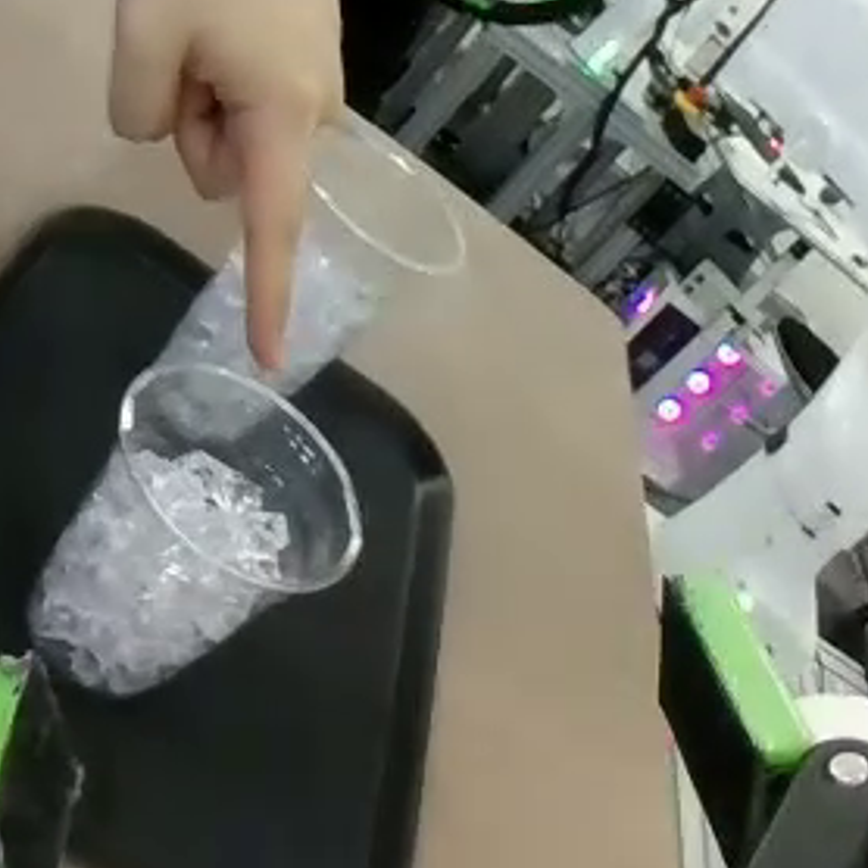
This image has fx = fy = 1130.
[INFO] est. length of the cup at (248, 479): 118 mm
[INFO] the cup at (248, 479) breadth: 75 mm
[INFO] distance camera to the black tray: 402 mm
